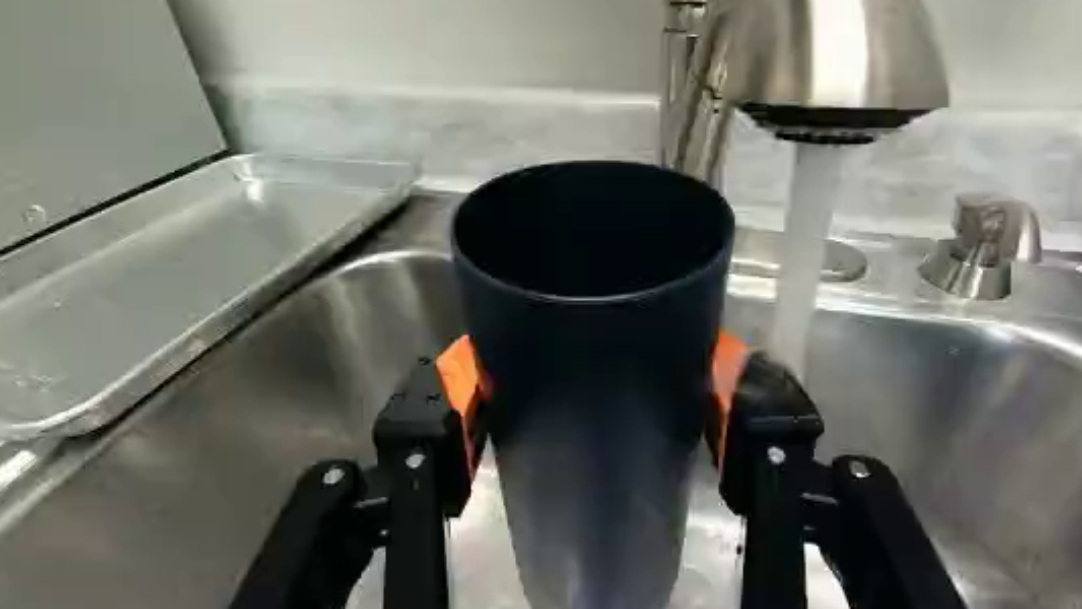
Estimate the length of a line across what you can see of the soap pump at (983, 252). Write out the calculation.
Physical size ≈ 6.8 cm
Opposite edges: (959, 296), (1014, 199)
Size in pixels = √((1014 - 959)² + (296 - 199)²) = 112 px
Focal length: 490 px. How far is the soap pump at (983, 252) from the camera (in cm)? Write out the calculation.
Distance = focal length × physical size / size in pixels = 490 × 6.8 / 112 = 29.8 cm
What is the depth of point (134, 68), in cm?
41.9
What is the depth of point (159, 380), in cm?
25.6
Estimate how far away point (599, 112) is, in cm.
43.2
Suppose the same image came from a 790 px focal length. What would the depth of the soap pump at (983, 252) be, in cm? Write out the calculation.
Distance = focal length × physical size / size in pixels = 790 × 6.8 / 112 = 48.0 cm
